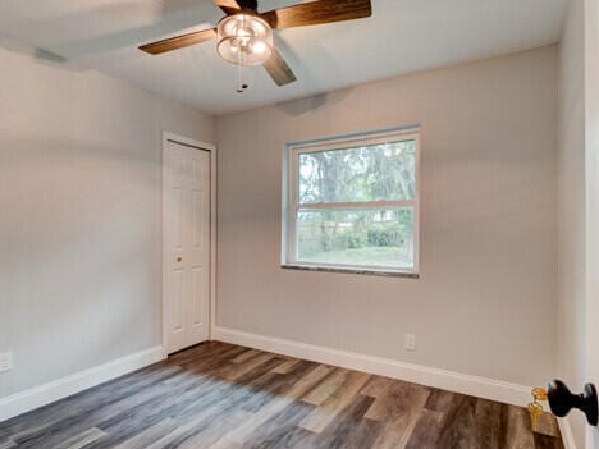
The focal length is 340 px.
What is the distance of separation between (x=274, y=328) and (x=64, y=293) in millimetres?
1838

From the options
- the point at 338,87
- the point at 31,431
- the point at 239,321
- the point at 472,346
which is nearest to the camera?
the point at 31,431

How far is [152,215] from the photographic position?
10.4 ft

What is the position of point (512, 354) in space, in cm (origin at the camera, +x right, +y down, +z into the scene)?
(152, 93, 237)

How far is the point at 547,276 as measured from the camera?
2.27 m

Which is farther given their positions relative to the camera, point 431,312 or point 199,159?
point 199,159

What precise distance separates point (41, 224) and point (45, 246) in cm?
16

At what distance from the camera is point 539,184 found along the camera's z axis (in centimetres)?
230

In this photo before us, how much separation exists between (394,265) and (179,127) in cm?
250

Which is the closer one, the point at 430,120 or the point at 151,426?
the point at 151,426

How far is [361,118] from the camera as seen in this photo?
2986mm

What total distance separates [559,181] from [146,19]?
2811mm

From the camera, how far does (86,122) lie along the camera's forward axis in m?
2.68

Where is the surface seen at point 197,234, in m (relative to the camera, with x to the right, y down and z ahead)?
(-1.10, 0.11, 3.63)

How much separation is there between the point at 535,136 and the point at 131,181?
3.20m

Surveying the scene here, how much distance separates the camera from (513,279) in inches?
93.3

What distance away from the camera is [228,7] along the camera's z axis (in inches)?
64.5

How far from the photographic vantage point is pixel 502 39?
2.27m

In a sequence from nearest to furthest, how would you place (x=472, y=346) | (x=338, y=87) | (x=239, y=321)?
1. (x=472, y=346)
2. (x=338, y=87)
3. (x=239, y=321)

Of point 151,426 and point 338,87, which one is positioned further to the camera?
point 338,87

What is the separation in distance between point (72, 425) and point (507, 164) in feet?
11.2

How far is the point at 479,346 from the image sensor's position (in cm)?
248

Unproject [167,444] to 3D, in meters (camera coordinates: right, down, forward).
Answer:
(-0.78, 1.29, 1.94)
